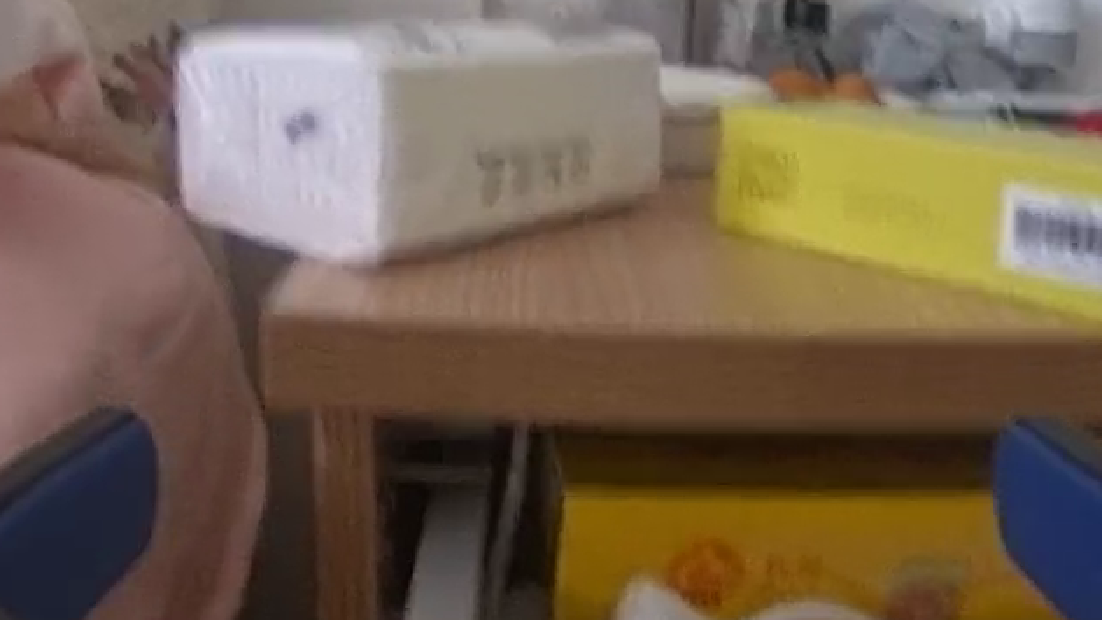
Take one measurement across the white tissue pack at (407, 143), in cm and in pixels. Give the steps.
Actual size ≈ 15.6 cm
Endpoints: (178, 147), (663, 139)
Size in the image = √((663 - 178)² + (147 - 139)²) = 485 px
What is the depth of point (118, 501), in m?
0.12
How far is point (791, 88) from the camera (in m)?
0.62
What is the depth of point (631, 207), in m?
0.42
